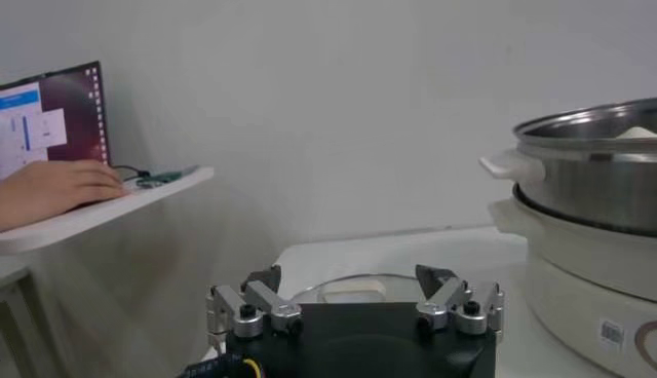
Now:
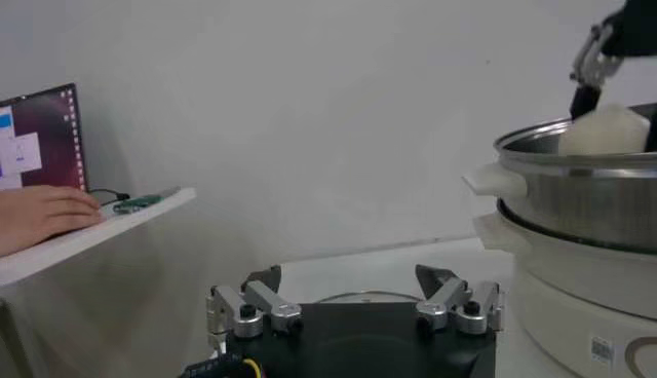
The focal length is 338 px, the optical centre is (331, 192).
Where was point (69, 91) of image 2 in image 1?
[94, 69]
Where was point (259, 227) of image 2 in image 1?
[273, 208]
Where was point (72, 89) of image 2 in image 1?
[97, 67]
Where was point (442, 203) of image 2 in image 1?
[457, 191]
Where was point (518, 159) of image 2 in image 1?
[537, 144]
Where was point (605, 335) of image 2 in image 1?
[615, 319]
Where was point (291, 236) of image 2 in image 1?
[304, 218]
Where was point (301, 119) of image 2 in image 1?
[318, 102]
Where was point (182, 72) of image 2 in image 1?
[202, 52]
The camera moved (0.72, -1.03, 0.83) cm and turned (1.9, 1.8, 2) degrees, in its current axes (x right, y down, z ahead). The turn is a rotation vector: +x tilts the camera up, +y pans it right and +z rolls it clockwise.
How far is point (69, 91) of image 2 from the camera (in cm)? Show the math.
In image 1: (94, 69)
Lens distortion: small
Corrected for the turn = (94, 69) rotated by (-1.9, -1.8, -2) degrees = (77, 87)
Disparity in x = 77 - 69 = 8 px, too small to triangulate
Depth by eye ≈ 67.6 cm
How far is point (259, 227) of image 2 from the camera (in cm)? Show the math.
In image 1: (273, 208)
Lens distortion: small
Corrected for the turn = (273, 208) rotated by (-1.9, -1.8, -2) degrees = (263, 222)
Disparity in y = 222 - 227 = -5 px, too small to triangulate
Depth by eye ≈ 74.6 cm
